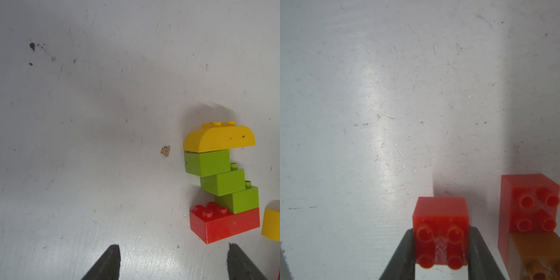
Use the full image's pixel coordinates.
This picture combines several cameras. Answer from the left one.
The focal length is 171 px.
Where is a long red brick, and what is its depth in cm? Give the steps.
Pixel: (224, 224)
Edges: (190, 227), (259, 211)
Apparent size = sqrt((259 - 190)**2 + (227 - 211)**2) = 71 px
True size ~ 7.0 cm
Distance from the camera = focal length * true size / apparent size = 171 * 7.0 / 71 = 16.9 cm
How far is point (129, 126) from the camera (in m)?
0.161
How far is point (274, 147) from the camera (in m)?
0.226
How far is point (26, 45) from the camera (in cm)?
13.3
